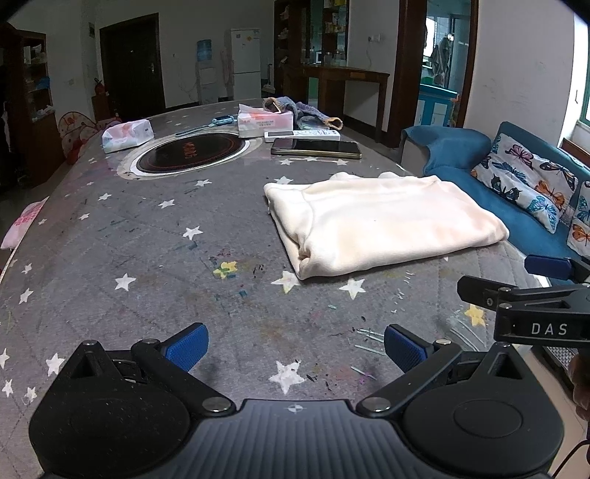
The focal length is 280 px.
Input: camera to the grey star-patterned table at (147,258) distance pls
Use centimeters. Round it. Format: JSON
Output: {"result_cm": 26}
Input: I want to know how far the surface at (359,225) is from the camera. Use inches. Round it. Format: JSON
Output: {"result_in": 10}
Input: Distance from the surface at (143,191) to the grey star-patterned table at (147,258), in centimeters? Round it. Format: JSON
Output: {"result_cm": 18}
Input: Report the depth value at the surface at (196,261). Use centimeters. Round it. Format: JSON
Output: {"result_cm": 25}
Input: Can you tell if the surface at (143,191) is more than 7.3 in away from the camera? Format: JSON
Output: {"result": true}
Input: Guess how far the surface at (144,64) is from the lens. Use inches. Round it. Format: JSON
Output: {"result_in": 124}
